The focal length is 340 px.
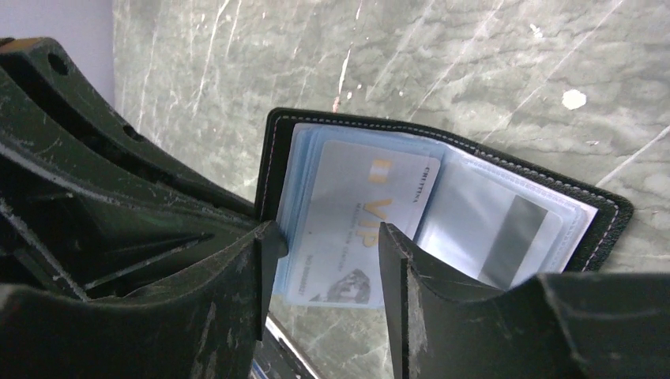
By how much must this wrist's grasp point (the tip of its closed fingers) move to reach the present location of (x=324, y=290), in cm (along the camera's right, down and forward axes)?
(-0.3, 3.3, 2.3)

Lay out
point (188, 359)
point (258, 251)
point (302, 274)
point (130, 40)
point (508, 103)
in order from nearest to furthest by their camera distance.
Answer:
1. point (188, 359)
2. point (258, 251)
3. point (508, 103)
4. point (302, 274)
5. point (130, 40)

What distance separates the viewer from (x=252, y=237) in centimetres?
12.2

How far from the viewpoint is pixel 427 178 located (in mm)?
156

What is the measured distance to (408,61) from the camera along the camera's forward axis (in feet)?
0.555

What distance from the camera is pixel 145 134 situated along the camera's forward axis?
467mm

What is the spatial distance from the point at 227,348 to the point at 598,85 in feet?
0.471

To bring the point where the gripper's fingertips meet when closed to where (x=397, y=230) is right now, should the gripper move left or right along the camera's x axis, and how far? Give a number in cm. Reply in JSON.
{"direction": "right", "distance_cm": 2.7}

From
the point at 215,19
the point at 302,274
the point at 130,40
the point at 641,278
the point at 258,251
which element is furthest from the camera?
the point at 130,40

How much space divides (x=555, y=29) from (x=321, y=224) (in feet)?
0.392

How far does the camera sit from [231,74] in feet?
0.949

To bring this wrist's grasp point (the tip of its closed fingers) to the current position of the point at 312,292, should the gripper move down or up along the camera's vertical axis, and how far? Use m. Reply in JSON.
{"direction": "down", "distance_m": 0.034}

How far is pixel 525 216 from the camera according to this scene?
0.130 m

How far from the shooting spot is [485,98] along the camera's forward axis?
146 mm

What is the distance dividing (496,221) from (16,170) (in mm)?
166

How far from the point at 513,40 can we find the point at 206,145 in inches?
11.32

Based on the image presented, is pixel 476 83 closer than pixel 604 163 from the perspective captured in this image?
No

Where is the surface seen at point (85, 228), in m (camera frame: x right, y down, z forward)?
(-0.096, 0.015, 0.127)

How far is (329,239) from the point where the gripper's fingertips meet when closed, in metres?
0.013

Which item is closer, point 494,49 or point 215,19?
point 494,49

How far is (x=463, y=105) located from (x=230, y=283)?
0.123 metres

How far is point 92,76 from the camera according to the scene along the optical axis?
540 millimetres

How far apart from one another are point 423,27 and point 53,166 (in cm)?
15.5

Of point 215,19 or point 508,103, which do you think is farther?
point 215,19

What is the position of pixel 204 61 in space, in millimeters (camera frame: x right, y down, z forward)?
(-129, -120, 322)

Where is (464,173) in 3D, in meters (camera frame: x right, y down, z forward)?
(0.053, -0.006, 0.148)

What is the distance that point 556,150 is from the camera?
0.130 meters
